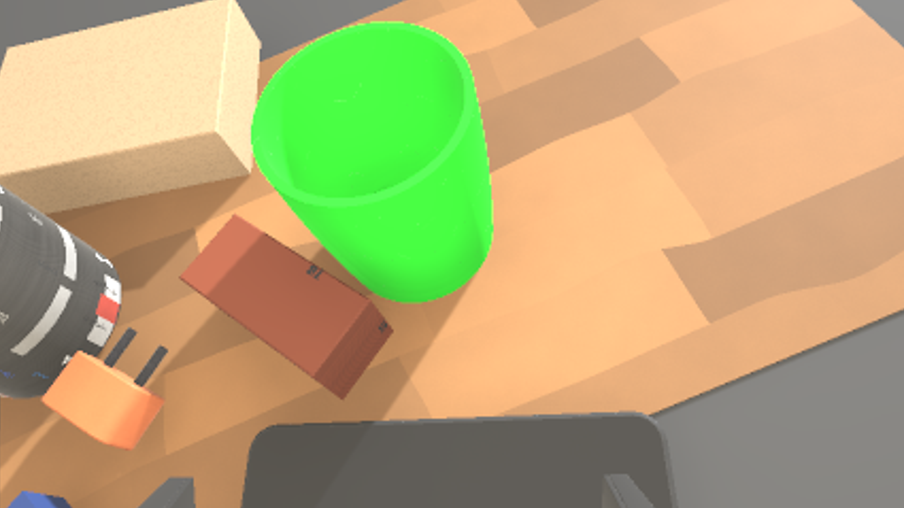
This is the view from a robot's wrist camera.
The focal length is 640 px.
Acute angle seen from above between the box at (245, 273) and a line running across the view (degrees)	35
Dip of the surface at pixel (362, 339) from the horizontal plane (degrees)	90
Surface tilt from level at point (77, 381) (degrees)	0
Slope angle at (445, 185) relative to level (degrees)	89
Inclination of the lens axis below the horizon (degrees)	61
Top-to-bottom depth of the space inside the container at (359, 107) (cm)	8
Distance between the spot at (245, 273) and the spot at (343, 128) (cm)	7
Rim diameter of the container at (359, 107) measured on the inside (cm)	7
